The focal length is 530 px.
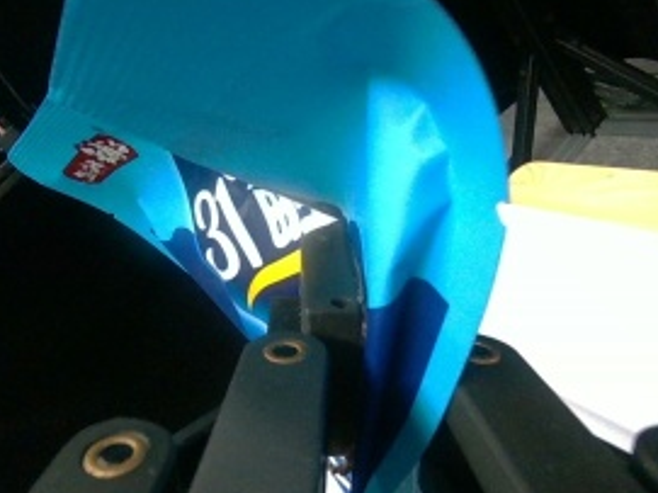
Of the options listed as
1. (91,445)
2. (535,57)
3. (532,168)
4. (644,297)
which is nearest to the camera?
(91,445)

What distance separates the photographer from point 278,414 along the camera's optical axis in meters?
0.06

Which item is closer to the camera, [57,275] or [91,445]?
[91,445]

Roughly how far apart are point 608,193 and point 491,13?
3.548 feet

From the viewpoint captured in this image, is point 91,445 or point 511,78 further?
point 511,78

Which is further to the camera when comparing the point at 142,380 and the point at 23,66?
the point at 142,380

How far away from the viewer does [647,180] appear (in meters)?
0.49

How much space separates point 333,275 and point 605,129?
5.342 feet

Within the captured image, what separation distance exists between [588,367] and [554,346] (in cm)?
3.3

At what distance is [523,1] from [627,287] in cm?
111.6

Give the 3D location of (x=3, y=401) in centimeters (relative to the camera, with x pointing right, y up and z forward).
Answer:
(-65.0, -31.1, 101.2)

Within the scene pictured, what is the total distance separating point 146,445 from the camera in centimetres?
5.6

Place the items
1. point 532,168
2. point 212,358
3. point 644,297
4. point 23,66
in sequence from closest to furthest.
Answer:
1. point 644,297
2. point 532,168
3. point 23,66
4. point 212,358

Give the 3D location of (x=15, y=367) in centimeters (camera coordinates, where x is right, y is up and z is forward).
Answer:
(-62.2, -24.2, 100.9)

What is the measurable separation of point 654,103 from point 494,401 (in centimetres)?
153.6

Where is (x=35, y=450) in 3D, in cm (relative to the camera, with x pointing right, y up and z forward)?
(-61.3, -42.6, 106.2)

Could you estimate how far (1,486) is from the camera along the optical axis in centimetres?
104.2

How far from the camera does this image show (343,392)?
0.275 ft

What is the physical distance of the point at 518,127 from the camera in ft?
4.92

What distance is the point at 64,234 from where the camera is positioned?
3.266 ft

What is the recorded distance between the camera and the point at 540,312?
0.45 metres

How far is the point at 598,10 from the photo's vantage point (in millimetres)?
1272

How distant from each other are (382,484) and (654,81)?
1531 mm
